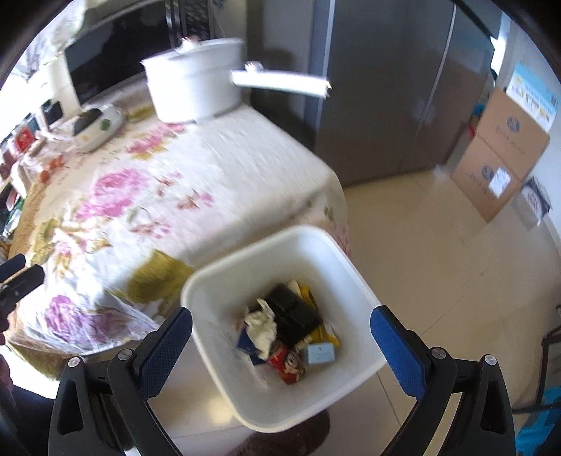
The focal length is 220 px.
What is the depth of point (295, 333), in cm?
38.8
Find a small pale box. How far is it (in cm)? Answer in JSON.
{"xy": [321, 354], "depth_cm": 34.7}
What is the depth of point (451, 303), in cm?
50.7
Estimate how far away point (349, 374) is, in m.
0.24
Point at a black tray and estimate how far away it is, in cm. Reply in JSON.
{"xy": [293, 312], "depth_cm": 39.1}
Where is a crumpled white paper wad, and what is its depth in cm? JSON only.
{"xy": [261, 326], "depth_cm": 36.0}
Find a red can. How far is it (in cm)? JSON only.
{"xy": [288, 365], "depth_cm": 35.5}
